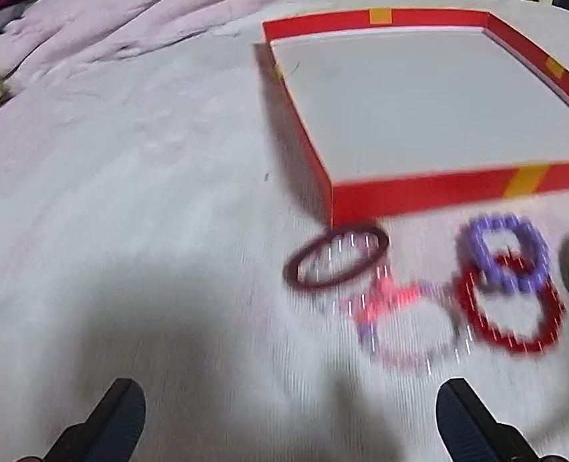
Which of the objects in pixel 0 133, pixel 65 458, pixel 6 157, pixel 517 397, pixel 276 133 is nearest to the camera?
pixel 65 458

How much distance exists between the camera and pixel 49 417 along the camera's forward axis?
0.559ft

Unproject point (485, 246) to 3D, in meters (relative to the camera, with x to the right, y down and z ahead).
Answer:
(0.110, 0.006, 0.205)

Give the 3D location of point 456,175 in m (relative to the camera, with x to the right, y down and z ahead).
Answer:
(0.094, -0.032, 0.210)

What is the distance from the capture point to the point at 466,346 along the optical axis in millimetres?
178

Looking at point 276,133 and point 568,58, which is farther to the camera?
point 568,58

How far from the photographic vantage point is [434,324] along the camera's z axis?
18.8 centimetres

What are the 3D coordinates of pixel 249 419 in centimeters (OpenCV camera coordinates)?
(-1.6, 8.3, 16.7)

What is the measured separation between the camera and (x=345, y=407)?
167 mm

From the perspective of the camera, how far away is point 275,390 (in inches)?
6.88

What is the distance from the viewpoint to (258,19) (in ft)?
1.653

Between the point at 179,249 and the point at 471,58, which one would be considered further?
the point at 471,58

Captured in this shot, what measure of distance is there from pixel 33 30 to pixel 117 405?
63.5 cm

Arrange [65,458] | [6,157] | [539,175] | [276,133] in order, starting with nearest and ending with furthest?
[65,458] < [539,175] < [276,133] < [6,157]

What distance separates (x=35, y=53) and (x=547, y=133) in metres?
0.641

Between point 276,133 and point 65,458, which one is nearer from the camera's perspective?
point 65,458

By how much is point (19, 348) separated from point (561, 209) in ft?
1.146

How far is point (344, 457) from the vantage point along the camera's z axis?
152 mm

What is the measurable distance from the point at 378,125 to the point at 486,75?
0.481ft

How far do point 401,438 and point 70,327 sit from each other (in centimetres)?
18.3

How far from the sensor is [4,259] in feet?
0.805

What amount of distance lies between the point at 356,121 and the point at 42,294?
24.4 centimetres

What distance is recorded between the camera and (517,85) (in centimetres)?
32.2
